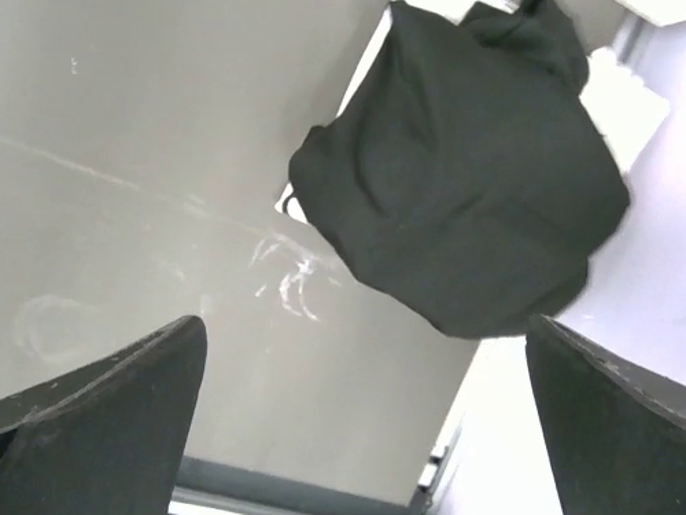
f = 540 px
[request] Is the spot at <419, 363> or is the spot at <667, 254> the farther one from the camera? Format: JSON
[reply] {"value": "spot at <419, 363>"}
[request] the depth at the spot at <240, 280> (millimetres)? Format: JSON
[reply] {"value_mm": 393}
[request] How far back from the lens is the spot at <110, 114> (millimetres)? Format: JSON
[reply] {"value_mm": 353}
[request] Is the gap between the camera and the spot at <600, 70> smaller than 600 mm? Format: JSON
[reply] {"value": true}
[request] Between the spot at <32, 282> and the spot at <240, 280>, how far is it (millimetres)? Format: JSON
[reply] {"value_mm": 135}
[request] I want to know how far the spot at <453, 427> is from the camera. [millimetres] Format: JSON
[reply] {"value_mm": 459}
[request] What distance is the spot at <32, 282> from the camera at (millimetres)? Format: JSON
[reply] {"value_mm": 368}
